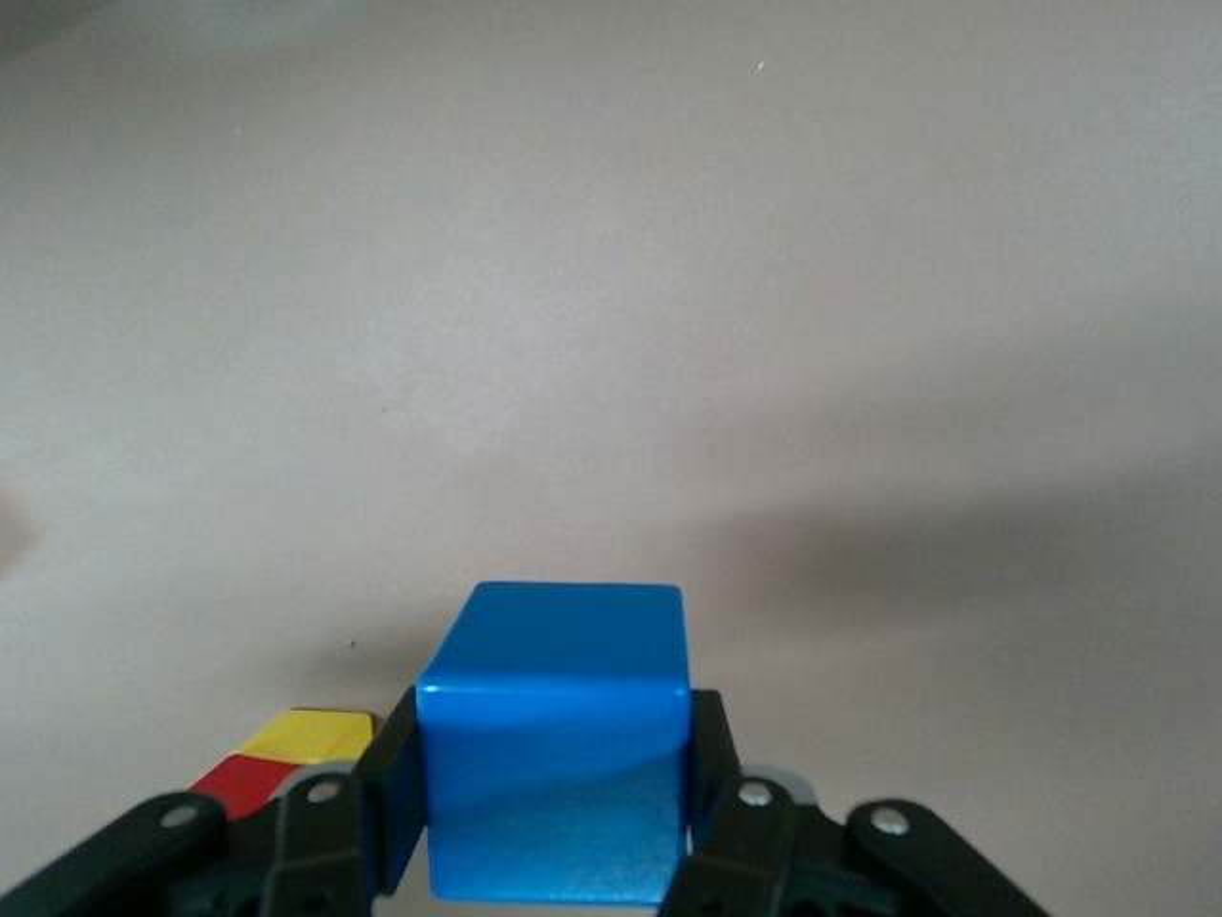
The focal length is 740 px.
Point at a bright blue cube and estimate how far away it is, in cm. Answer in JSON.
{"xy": [554, 755], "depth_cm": 13.5}
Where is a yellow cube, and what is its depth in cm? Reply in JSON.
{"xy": [316, 730], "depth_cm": 36.2}
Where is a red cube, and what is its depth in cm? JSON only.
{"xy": [239, 772], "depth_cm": 32.8}
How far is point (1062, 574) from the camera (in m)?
0.312
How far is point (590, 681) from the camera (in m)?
0.135
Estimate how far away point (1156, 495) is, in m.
0.301
